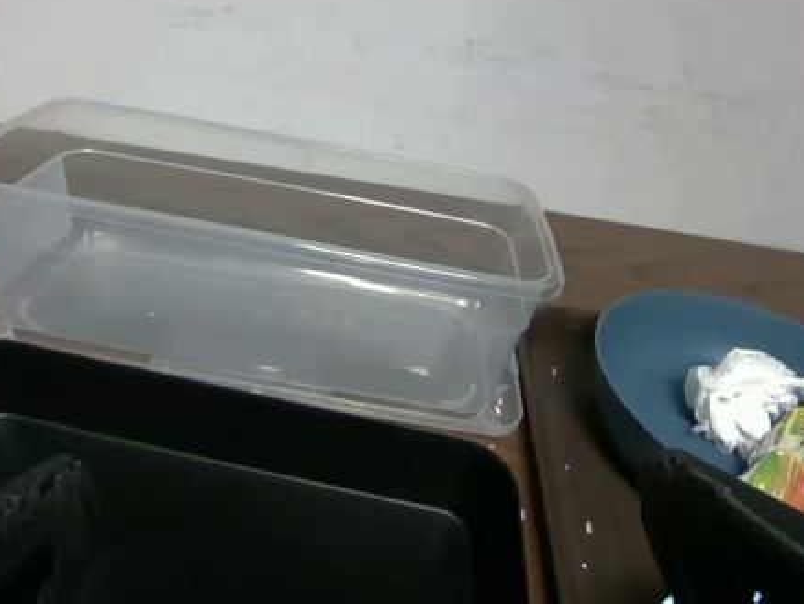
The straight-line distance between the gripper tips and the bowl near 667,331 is 14.4 inches.
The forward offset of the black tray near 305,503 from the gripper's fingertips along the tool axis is 5.2 inches.
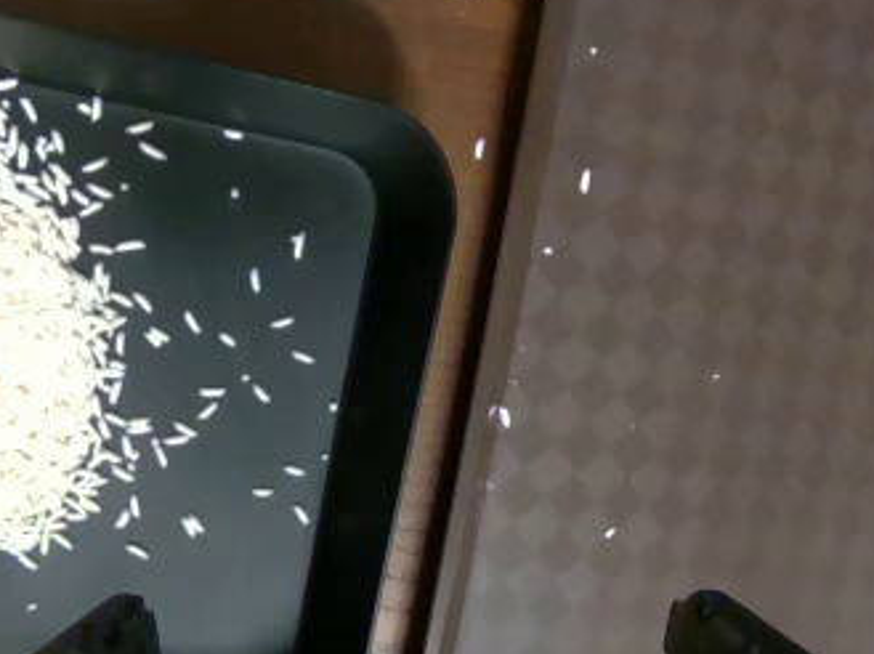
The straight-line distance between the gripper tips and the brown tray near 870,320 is 9.9 inches.
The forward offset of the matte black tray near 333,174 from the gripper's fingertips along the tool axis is 6.2 inches.
